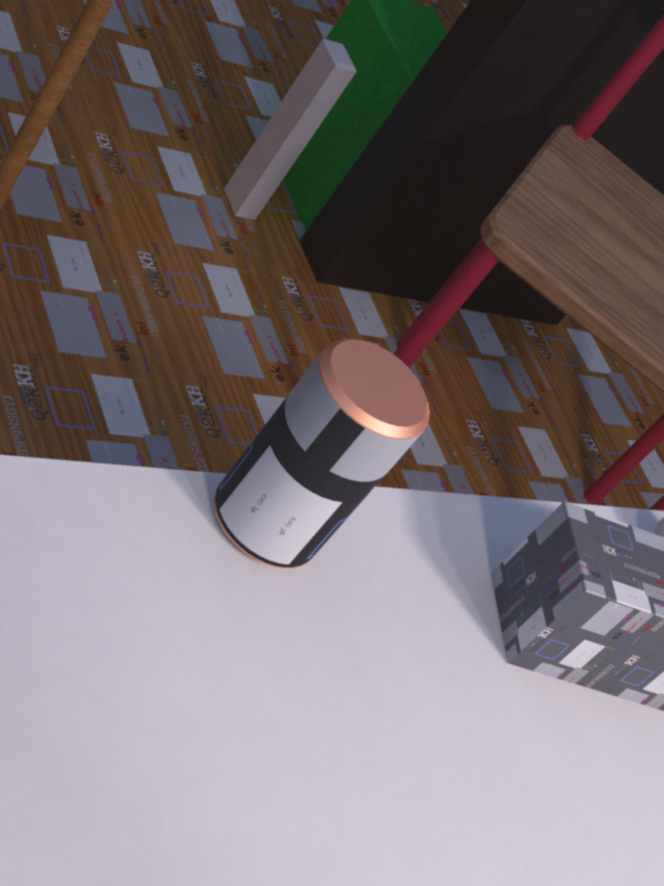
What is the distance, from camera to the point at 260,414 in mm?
2167

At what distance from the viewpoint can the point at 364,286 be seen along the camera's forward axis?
2.497 m

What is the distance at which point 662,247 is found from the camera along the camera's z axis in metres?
2.094

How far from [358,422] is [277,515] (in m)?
0.079

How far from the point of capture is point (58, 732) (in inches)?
27.75

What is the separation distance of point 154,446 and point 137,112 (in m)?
0.726

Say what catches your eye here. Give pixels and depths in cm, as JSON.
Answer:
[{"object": "can", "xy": [321, 453], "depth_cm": 78.9}]

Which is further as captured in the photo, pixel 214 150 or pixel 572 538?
pixel 214 150

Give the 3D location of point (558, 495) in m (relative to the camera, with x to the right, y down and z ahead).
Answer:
(0.353, 0.081, 2.431)

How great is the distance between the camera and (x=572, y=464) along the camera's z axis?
8.232 feet

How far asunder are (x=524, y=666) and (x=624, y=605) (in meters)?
0.074

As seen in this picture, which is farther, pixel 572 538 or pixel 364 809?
pixel 572 538

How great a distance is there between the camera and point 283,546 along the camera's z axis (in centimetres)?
83.2

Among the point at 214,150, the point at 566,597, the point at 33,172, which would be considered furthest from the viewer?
the point at 214,150

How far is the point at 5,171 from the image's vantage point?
201.6 cm

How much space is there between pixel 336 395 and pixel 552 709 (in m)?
0.248

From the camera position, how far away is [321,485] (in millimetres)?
800

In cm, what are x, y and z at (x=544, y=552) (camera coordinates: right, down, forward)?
(12.3, 6.3, 90.4)
